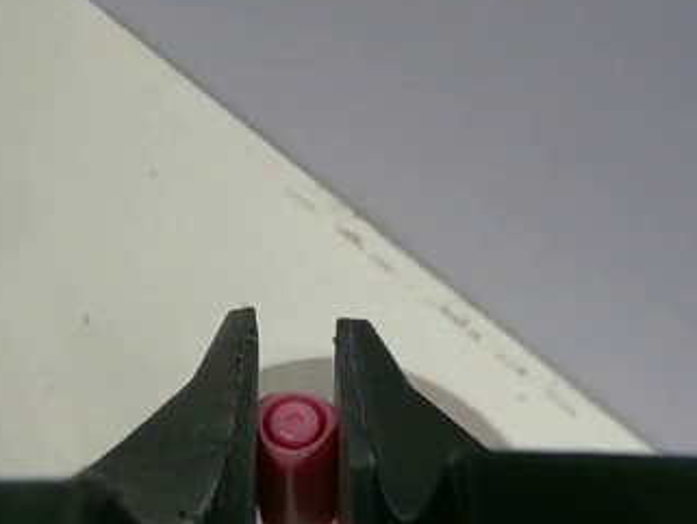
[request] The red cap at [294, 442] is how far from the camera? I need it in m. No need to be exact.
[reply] Approximately 0.12 m.
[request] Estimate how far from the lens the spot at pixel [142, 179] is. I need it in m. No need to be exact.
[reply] Approximately 0.49 m.
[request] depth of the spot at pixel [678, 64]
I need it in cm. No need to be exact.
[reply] Approximately 34 cm.
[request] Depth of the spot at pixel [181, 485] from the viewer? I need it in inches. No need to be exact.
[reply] Approximately 3 in.
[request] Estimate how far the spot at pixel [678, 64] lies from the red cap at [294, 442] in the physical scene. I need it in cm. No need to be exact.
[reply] Approximately 28 cm.
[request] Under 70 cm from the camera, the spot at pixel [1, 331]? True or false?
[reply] True.
